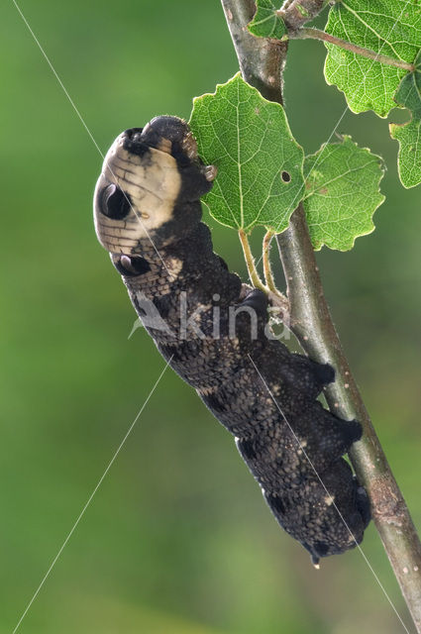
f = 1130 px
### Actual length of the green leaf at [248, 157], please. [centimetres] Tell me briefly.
Approximately 2.3 centimeters.

